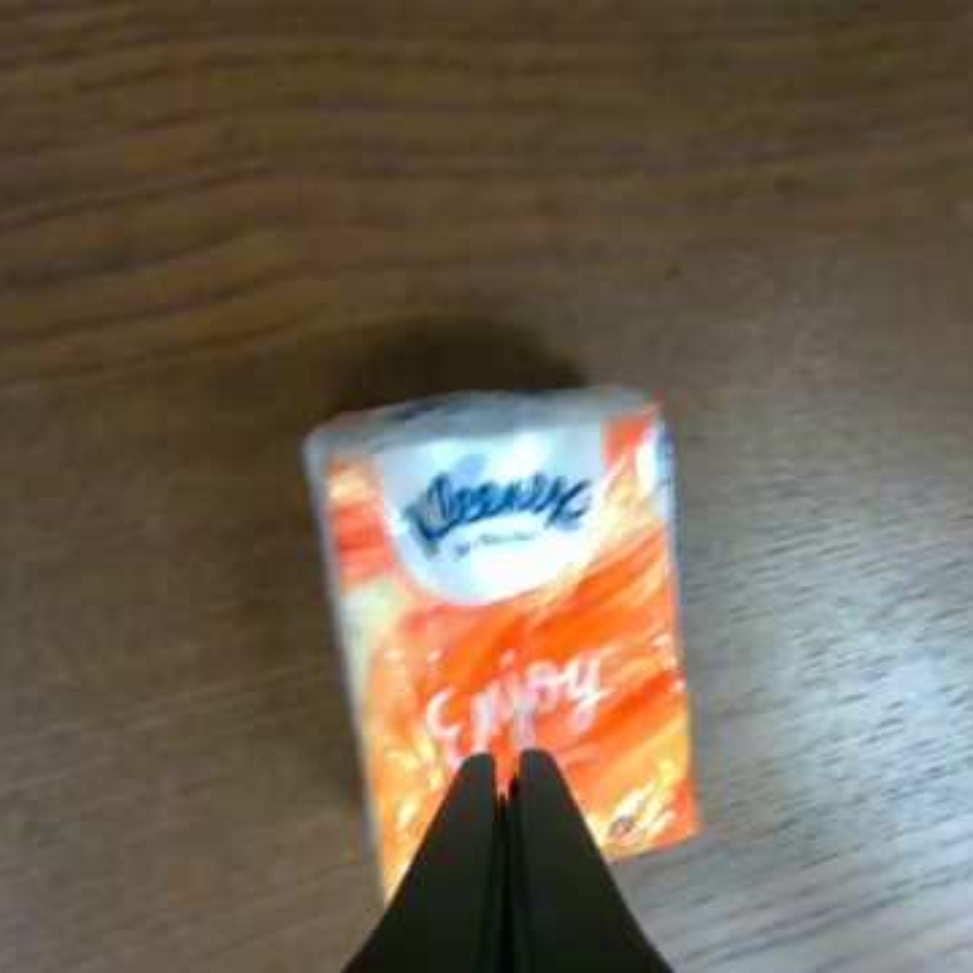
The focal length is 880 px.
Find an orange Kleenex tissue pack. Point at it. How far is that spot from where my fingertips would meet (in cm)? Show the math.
Where the fingertips would meet: at (508, 799), depth ≈ 9.5 cm
Orange Kleenex tissue pack: at (493, 490), depth ≈ 12.5 cm
Ahead = object depth - fingertip depth = 12.5 - 9.5 = 3.0 cm
Right of the fingertips ≈ -0.2 cm
Down from the fingertips ≈ -3.3 cm
Distance = sqrt(ahead^2 + right^2 + down^2) = sqrt(3.0^2 + (-0.2)^2 + (-3.3)^2) = 4.5 cm
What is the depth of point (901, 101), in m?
0.164
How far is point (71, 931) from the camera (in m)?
0.148
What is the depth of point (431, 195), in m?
0.143
